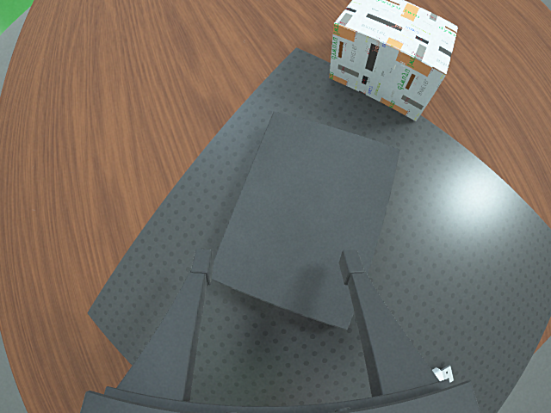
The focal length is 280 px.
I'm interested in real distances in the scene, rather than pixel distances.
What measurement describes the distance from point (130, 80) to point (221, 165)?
0.158m

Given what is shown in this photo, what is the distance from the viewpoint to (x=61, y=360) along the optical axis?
182 mm

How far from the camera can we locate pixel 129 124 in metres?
0.231

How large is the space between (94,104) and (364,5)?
0.933 feet

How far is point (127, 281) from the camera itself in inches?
7.64

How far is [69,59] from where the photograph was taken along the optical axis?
27.7 centimetres

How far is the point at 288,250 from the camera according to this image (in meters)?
0.169

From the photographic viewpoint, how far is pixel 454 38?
0.148 meters

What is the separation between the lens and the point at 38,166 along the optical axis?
9.30 inches

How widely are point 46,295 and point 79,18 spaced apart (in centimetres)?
44.4

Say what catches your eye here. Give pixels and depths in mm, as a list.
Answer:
- box (306,217): 172 mm

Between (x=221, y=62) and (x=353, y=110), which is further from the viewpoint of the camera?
(x=221, y=62)

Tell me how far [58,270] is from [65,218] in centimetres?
5.2

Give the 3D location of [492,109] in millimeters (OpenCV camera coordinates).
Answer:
(216, -94, 201)

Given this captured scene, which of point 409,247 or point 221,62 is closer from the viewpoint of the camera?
point 409,247

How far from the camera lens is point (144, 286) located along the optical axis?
192mm

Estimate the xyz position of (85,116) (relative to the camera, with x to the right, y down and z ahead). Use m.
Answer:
(-0.209, -0.101, 0.242)
